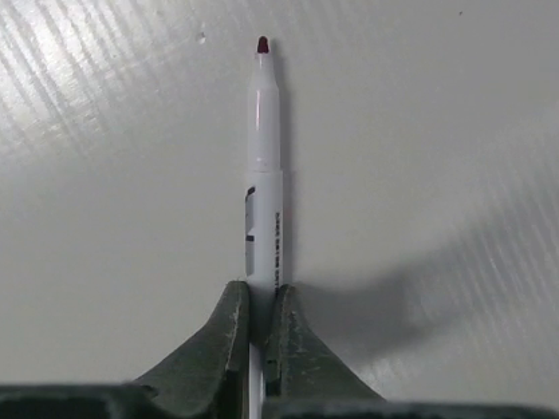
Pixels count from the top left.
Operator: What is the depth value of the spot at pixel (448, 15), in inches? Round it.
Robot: 5 inches
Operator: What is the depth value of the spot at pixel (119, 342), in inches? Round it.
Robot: 6 inches
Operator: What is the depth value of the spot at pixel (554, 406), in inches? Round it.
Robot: 6 inches
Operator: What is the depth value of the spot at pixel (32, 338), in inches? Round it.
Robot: 6 inches
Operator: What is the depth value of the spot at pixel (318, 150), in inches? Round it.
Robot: 5 inches
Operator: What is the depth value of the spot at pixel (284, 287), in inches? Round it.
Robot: 5 inches
